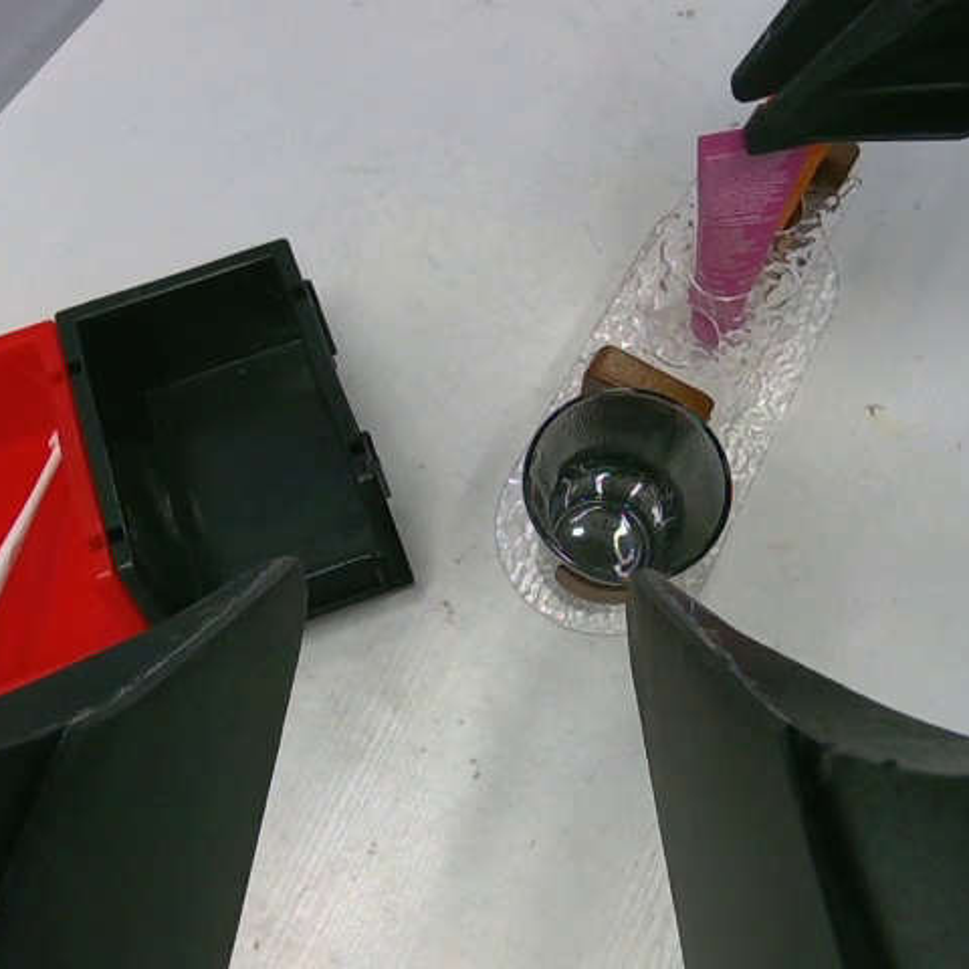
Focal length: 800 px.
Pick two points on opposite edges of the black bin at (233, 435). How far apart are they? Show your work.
Physical size ≈ 11.7 cm
Edge pixels: (99, 494), (349, 410)
Apparent size = √((349 − 99)² + (494 − 410)²) = 264 px
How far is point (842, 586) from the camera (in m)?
0.413
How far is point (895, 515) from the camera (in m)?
0.425
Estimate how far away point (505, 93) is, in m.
0.528
